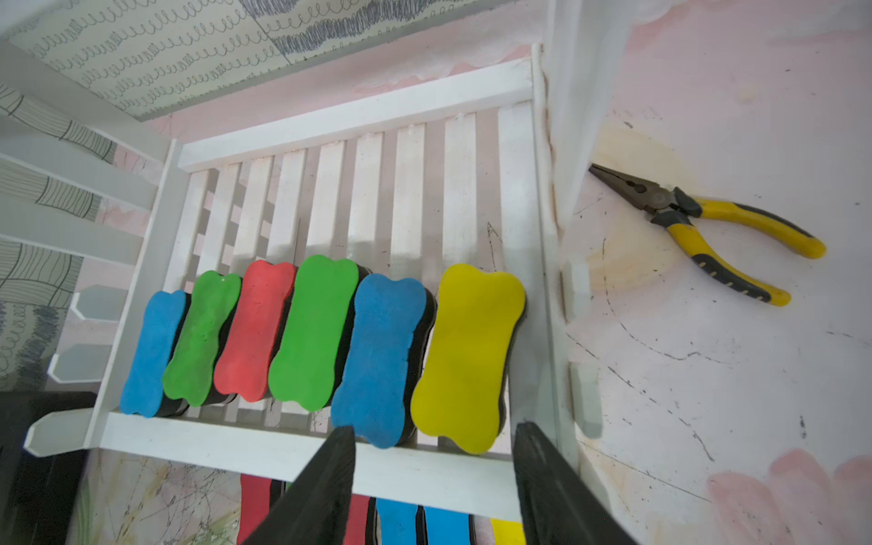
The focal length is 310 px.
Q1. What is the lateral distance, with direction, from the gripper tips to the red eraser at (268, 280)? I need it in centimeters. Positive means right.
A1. -9.4

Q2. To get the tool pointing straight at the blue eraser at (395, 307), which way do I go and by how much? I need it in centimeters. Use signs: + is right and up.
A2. [-1.8, +0.6]

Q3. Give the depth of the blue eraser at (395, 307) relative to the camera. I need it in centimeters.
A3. 14.7

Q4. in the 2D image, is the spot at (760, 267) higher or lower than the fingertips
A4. Higher.

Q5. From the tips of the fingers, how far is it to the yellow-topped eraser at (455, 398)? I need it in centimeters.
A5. 3.4

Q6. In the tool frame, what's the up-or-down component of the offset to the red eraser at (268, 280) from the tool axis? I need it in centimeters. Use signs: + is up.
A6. +0.3

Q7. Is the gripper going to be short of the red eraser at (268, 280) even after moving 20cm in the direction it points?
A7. No.

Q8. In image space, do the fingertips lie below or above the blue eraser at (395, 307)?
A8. Below.

